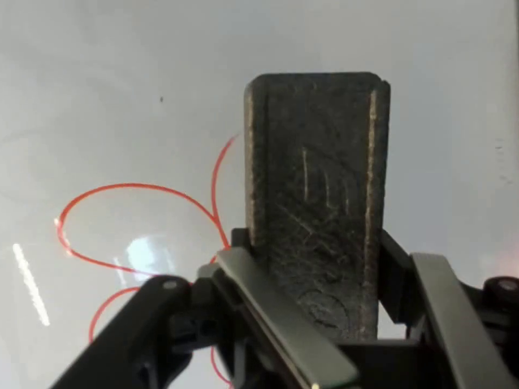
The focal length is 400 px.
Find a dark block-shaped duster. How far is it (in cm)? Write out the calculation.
Pixel: (317, 162)
Opposite edges: (246, 206), (383, 206)
Span in the image = 383 − 246 = 137 px
True span ≈ 4.9 cm
Depth = focal length × true span / span in the image = 400 × 4.9 / 137 = 14.3 cm
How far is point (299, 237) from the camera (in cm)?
14.4
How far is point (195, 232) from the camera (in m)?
0.27
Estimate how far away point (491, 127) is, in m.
0.33
